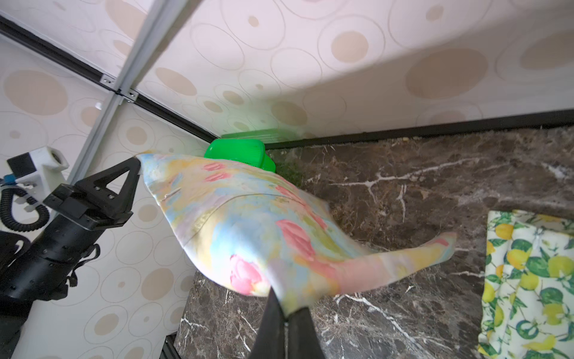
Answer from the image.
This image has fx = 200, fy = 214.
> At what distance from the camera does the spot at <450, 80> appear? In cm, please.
approximately 32.3 cm
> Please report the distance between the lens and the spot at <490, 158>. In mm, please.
approximately 326 mm
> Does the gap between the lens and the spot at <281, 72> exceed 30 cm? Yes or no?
yes
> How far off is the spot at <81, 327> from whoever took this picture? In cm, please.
approximately 59.0 cm
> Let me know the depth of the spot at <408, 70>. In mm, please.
approximately 327 mm
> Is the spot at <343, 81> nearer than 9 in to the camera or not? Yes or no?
no
